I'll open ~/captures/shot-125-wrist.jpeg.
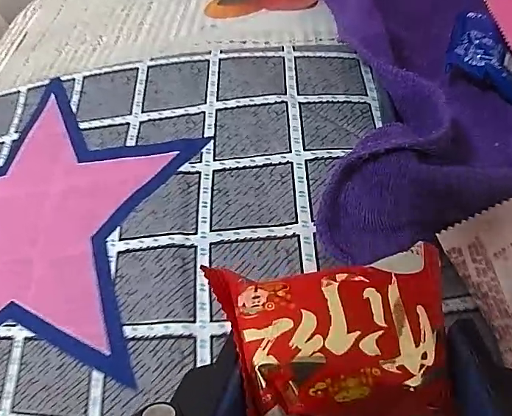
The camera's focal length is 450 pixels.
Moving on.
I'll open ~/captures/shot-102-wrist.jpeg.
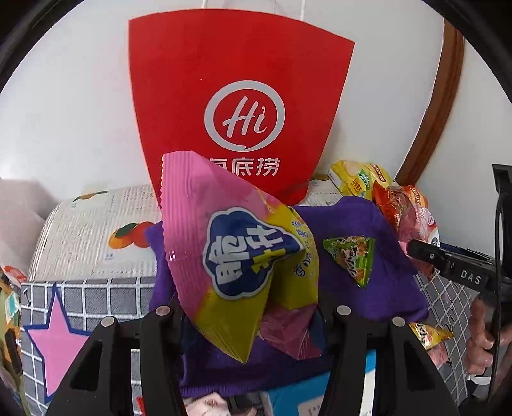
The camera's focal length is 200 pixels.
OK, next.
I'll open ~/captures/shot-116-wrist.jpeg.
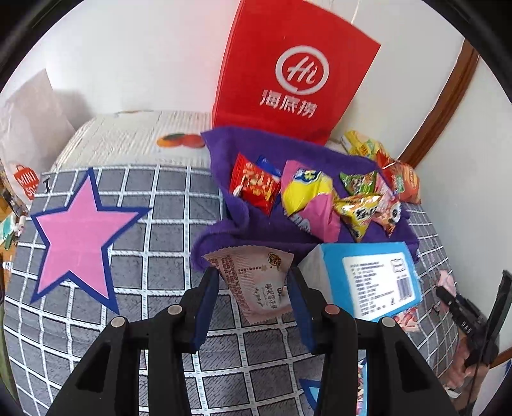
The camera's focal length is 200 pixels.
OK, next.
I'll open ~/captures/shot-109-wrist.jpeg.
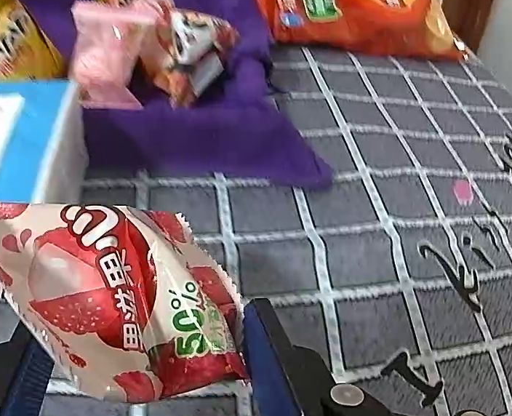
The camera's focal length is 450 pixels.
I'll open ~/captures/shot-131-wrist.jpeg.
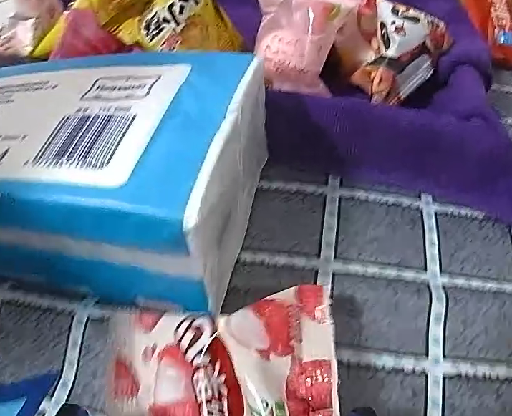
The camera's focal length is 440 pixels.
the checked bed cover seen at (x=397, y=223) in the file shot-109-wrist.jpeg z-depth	238 mm
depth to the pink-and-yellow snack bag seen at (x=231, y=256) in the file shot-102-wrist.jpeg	66 mm
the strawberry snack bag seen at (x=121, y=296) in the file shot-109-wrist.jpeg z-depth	97 mm
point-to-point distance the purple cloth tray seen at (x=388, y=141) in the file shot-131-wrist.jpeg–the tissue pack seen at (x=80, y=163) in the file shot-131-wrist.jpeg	120 mm
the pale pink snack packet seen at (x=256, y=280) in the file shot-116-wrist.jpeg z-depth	108 mm
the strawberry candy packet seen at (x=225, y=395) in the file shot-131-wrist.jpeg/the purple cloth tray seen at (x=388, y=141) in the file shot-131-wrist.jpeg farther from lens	the purple cloth tray
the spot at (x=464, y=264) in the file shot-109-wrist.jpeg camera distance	227 mm
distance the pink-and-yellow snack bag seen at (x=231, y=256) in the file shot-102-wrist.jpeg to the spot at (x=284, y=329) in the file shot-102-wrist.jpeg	54 mm
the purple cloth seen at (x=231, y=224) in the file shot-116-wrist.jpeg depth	171 mm
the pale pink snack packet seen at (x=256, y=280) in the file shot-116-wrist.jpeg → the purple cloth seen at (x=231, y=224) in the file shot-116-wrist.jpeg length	73 mm
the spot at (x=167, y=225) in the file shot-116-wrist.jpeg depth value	197 mm
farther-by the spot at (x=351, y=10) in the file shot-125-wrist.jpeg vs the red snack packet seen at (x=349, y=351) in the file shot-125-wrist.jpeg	134 mm
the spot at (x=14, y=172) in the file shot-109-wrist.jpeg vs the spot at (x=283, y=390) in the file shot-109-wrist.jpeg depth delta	67 mm
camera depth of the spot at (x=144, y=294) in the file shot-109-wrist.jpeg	100 mm
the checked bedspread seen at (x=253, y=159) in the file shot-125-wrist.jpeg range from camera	208 mm
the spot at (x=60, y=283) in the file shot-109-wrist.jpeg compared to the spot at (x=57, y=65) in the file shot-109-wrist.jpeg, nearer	the spot at (x=60, y=283) in the file shot-109-wrist.jpeg
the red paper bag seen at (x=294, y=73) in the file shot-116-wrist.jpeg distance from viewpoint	226 mm
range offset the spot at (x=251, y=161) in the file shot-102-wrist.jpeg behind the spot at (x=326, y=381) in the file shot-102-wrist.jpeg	114 mm
